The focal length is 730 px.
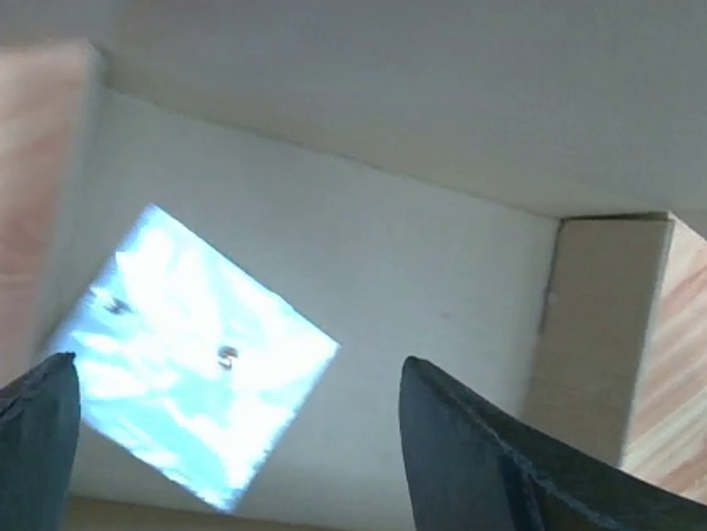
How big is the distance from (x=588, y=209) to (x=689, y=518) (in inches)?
11.59

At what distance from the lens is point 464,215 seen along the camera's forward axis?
14.80 inches

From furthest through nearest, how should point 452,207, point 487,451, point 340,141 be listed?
point 452,207 → point 340,141 → point 487,451

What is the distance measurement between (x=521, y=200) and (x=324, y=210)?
0.317ft

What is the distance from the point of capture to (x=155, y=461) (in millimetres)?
319

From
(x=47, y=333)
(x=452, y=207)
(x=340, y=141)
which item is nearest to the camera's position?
(x=47, y=333)

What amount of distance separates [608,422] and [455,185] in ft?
0.426

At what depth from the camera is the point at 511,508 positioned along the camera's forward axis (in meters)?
0.092

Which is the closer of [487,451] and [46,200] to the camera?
[487,451]

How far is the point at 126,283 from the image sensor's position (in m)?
0.311

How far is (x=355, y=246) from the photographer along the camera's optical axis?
35.3 cm

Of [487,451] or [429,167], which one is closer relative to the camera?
[487,451]

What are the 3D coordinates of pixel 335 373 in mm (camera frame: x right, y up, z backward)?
(-10, -52, -352)

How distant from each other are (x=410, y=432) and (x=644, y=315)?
9.30 inches

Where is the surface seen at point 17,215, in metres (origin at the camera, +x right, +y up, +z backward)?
(-0.142, 0.021, -0.291)

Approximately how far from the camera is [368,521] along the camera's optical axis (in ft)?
1.192

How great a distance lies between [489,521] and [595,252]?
0.299m

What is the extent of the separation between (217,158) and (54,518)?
8.71 inches

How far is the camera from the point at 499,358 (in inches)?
15.30

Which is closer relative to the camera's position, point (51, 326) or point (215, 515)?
point (51, 326)

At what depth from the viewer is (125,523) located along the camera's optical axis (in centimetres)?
30.2

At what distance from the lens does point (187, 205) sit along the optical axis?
1.050ft

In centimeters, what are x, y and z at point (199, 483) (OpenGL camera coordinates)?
(-7.2, -10.1, -32.8)
